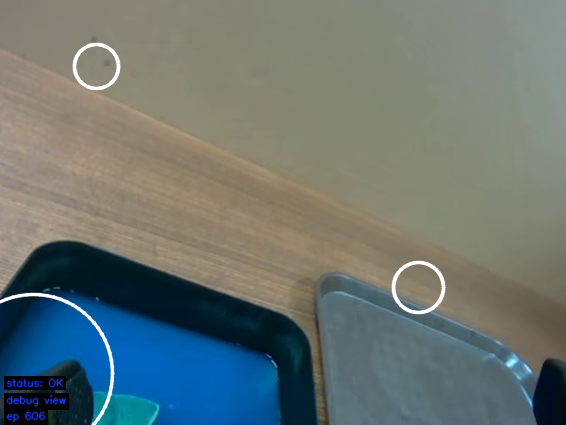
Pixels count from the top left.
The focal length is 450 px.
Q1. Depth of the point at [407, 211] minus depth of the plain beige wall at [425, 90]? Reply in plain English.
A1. 0.096 m more distance.

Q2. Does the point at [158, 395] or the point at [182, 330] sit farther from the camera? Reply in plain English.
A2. The point at [182, 330], I'd say.

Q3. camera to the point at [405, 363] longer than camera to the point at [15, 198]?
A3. Yes.

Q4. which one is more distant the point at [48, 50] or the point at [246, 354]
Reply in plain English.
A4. The point at [48, 50], it's more distant.

